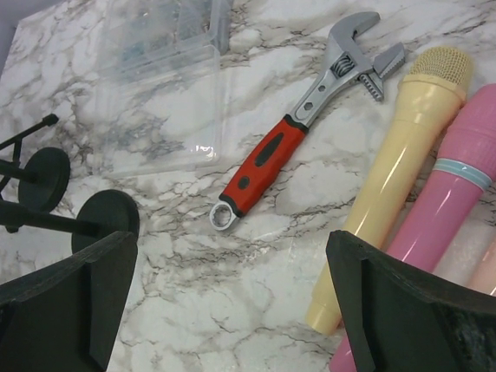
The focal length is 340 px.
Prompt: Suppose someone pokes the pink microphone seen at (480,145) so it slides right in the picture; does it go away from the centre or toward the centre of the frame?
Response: away from the centre

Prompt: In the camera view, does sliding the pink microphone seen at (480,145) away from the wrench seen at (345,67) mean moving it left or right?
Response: right

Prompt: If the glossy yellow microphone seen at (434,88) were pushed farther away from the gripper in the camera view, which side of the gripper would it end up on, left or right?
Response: right

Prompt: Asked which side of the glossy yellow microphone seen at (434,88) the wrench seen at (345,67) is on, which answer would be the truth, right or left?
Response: left

